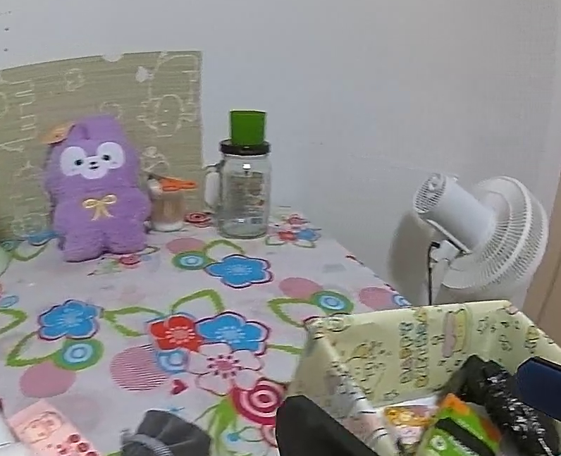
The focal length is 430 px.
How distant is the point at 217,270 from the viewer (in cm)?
54.3

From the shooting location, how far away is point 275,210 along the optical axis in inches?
30.95

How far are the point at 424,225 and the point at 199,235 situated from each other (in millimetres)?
587

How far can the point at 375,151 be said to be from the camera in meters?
0.870

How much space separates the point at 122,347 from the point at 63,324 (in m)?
0.084

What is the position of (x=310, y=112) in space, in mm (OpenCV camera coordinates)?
(60, -215, 784)

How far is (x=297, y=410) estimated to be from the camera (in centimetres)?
9.5

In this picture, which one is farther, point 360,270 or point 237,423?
point 360,270

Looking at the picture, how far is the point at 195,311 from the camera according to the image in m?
0.451

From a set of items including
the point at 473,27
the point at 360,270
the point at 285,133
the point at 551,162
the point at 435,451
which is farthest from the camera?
the point at 551,162

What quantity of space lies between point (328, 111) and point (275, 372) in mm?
563

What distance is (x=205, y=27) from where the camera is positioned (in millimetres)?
654

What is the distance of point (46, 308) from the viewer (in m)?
0.432

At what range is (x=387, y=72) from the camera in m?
0.822

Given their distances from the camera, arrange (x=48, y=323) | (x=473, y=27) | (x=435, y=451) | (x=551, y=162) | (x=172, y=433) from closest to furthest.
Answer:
(x=435, y=451), (x=172, y=433), (x=48, y=323), (x=473, y=27), (x=551, y=162)

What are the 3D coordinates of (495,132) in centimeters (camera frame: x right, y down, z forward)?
(54.7, -27.3, 99.7)

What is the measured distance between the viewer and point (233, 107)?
2.369 ft

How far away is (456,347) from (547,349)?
0.258 ft

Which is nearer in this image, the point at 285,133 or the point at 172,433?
the point at 172,433

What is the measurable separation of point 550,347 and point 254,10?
0.644m

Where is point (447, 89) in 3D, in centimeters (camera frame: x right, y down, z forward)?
(37.5, -32.7, 89.4)

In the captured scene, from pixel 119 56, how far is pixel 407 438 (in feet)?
2.080

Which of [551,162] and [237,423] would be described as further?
[551,162]
